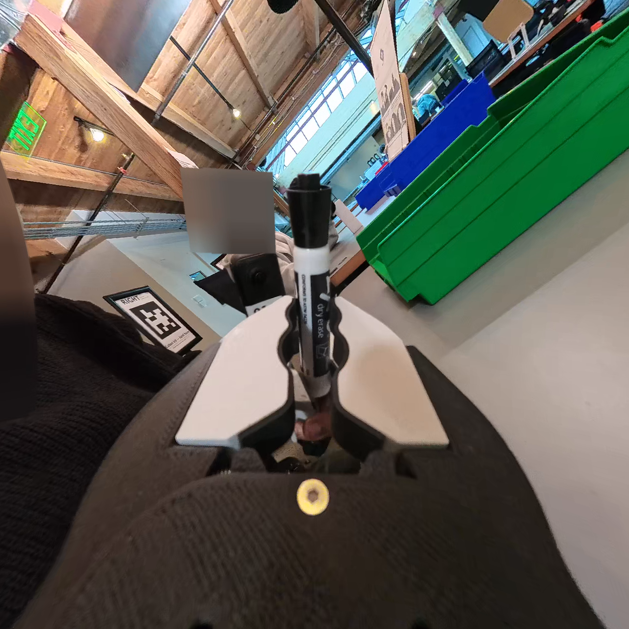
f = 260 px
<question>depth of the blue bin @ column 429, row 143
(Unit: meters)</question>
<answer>Roughly 0.669 m</answer>
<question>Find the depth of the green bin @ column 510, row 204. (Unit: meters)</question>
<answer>Roughly 0.272 m</answer>
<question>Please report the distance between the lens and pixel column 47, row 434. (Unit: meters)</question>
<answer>Roughly 0.199 m</answer>
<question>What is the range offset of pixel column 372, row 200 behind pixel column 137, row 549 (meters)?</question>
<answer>Roughly 1.348 m</answer>
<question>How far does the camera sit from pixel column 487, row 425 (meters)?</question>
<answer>Roughly 0.069 m</answer>
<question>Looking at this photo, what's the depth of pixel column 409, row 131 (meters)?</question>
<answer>Roughly 0.958 m</answer>
